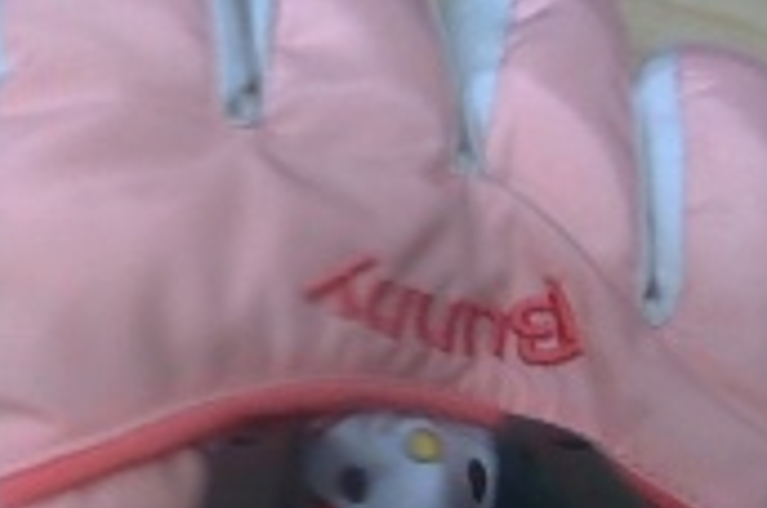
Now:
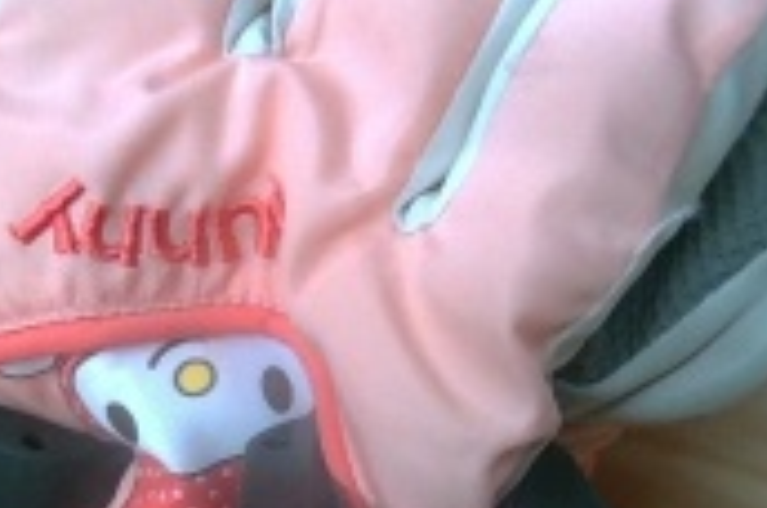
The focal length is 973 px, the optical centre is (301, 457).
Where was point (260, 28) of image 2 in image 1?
moved
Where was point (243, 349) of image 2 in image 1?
moved
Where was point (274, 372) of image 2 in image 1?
moved
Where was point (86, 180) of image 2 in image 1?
moved
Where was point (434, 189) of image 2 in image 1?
moved
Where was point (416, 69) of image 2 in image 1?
moved
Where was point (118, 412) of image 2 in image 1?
moved
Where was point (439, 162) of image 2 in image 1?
moved
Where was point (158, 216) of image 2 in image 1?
moved
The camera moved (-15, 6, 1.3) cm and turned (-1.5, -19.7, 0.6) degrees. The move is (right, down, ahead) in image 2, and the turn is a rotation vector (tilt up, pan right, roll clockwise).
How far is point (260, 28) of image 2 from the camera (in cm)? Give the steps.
Match in image 1: it moved, so can't triangulate
Depth ≈ 8.6 cm
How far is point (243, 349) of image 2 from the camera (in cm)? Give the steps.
Match in image 1: it moved, so can't triangulate
Depth ≈ 9.4 cm
